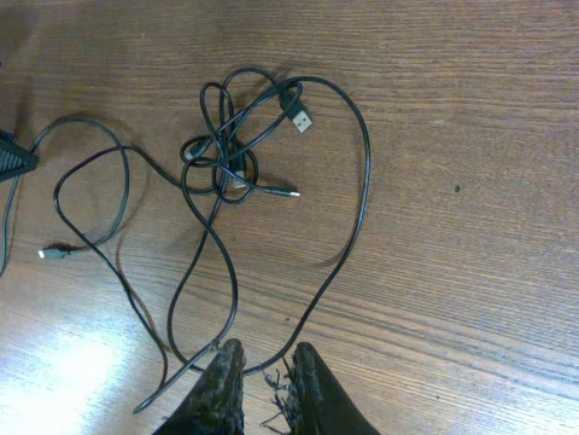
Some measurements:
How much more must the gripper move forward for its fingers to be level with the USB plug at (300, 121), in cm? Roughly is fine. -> 24 centimeters
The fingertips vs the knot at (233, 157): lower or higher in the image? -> lower
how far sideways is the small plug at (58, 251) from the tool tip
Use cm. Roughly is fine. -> 22 centimeters left
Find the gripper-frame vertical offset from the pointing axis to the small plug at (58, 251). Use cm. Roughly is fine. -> 13 centimeters down
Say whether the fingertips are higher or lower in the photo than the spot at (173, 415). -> higher
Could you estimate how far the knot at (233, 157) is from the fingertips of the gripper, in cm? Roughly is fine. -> 25 centimeters
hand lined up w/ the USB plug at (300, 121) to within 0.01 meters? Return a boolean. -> false
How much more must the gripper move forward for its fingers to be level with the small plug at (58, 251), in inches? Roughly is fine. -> 11 inches
